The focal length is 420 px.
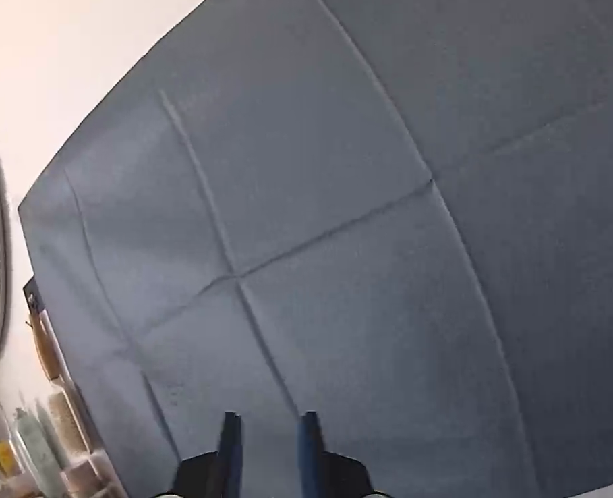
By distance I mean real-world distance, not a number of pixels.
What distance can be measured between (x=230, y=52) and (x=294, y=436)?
0.400 m

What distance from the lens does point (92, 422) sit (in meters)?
0.549

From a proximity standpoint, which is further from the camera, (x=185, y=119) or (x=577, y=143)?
(x=185, y=119)

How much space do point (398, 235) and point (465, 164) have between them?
0.081 m

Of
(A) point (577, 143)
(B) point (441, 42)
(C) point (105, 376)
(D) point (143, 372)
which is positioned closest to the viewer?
(A) point (577, 143)

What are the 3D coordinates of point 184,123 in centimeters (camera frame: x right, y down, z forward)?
(-12.8, -14.0, 42.5)

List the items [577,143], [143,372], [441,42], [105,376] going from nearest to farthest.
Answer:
[577,143] < [441,42] < [143,372] < [105,376]

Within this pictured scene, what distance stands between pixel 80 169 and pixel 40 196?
4.89 inches

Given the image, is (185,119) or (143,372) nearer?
(185,119)

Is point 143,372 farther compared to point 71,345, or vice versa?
point 71,345

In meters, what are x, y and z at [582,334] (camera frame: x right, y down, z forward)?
(0.220, 0.056, 0.272)

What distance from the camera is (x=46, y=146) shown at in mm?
549

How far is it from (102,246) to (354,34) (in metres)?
0.394

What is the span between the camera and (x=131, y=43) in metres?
0.458

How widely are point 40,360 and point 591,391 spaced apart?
733mm

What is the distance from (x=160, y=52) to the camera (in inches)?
17.19

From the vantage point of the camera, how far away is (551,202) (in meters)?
0.280

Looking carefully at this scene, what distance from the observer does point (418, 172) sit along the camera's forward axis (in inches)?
12.82

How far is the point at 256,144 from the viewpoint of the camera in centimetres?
38.9

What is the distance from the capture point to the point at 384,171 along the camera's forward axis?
33.8 cm

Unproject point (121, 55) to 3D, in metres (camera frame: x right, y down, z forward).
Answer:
(-0.231, -0.265, 0.467)

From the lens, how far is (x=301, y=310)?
37.5 cm

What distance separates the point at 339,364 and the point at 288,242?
0.119 meters
